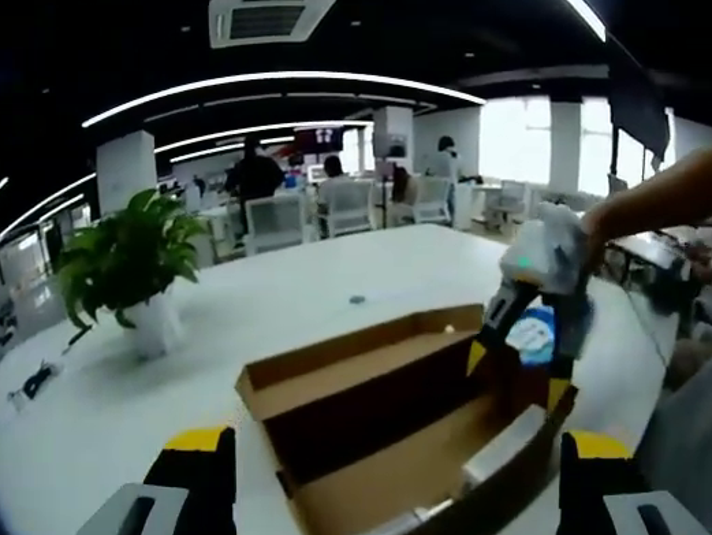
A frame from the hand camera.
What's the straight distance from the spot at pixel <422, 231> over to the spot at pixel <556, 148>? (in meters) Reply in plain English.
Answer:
Straight-line distance, the spot at pixel <422, 231> to the spot at pixel <556, 148>: 4.118 meters.
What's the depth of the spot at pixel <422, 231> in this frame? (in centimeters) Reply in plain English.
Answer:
Measured from the camera, the spot at pixel <422, 231> is 124.7 centimeters away.
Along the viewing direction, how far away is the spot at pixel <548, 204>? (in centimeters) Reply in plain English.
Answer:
The spot at pixel <548, 204> is at a depth of 20.1 centimeters.
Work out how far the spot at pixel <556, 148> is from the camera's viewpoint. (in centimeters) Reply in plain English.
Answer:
The camera is separated from the spot at pixel <556, 148> by 355.8 centimeters.
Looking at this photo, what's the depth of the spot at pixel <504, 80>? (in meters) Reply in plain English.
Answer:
In this image, the depth of the spot at pixel <504, 80> is roughly 3.365 meters.
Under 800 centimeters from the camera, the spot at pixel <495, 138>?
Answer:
Yes
